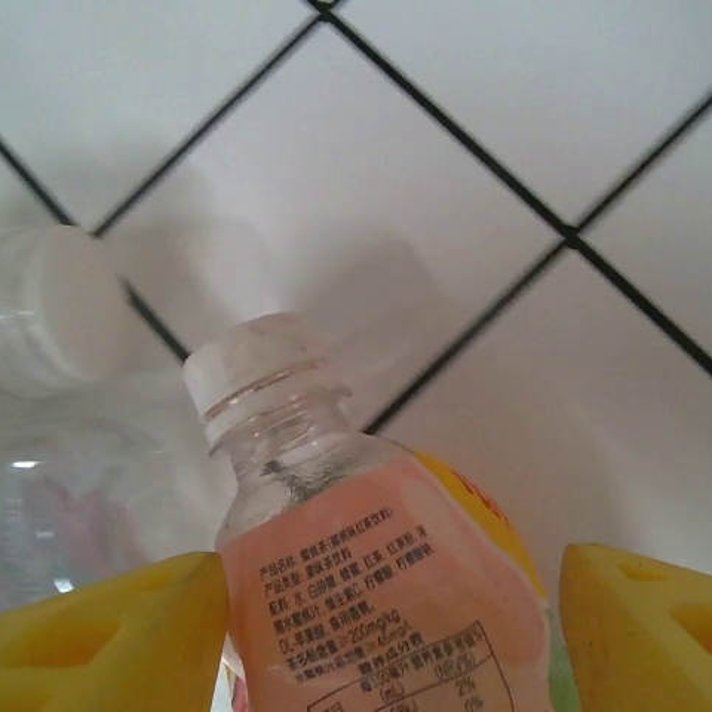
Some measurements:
### If a sideways scanning beam hits the bottle at (x=20, y=315) after the cap at (x=264, y=362), is it travelling toward the right or left?
left

### Excluding the object nearer the right edge of the view, which one remains, the cap at (x=264, y=362) or the bottle at (x=20, y=315)?
the bottle

